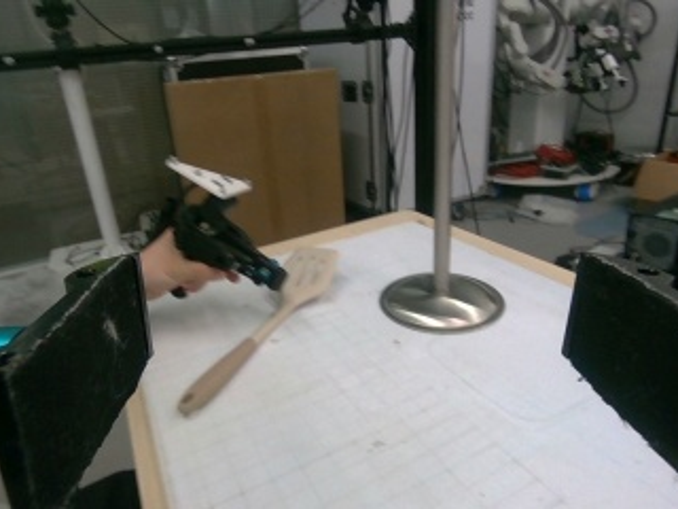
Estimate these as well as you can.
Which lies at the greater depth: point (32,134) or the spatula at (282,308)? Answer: Point (32,134).
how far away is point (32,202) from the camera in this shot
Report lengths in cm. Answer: Roughly 242.6 centimeters.
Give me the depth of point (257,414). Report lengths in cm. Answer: Roughly 41.2 centimeters.
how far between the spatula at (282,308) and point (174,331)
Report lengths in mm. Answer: Roughly 135 millimeters.
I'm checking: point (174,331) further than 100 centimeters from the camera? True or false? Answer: False.
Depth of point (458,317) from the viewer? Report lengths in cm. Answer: Roughly 53.0 centimeters.
